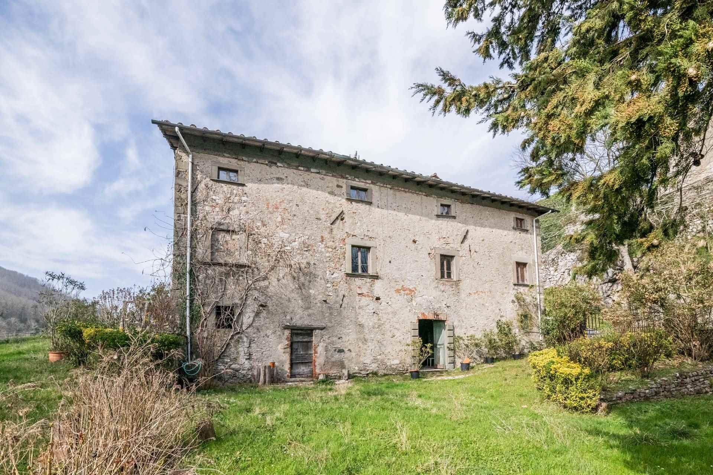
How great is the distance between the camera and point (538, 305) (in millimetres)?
15562

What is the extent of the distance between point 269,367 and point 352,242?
4.47 meters

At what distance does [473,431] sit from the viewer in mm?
5609

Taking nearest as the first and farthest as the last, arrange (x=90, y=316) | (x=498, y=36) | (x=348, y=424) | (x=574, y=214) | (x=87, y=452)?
(x=87, y=452)
(x=498, y=36)
(x=348, y=424)
(x=90, y=316)
(x=574, y=214)

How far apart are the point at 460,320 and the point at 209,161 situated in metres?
9.89

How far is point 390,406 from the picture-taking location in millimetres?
7121

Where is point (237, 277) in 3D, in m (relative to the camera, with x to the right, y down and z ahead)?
(-3.25, 1.09, 10.40)

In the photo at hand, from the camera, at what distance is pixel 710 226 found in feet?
44.7

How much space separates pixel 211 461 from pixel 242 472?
1.14ft

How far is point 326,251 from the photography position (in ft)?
38.5

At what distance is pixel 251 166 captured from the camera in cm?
1111

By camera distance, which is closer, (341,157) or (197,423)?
(197,423)

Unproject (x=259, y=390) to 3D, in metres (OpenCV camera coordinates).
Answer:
(-2.34, 3.67, 9.11)

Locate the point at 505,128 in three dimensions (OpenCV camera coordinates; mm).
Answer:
(1617, -1175, 4113)

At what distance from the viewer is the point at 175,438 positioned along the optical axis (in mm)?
4098

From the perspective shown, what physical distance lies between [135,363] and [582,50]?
267 inches

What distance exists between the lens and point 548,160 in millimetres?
4012

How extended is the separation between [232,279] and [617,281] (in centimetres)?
1874

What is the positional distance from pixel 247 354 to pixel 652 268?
432 inches

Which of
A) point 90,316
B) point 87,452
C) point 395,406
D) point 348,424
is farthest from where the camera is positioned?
point 90,316

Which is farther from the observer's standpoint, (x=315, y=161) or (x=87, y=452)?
(x=315, y=161)

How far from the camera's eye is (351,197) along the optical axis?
12.4 m

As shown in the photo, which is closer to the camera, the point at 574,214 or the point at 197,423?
the point at 197,423
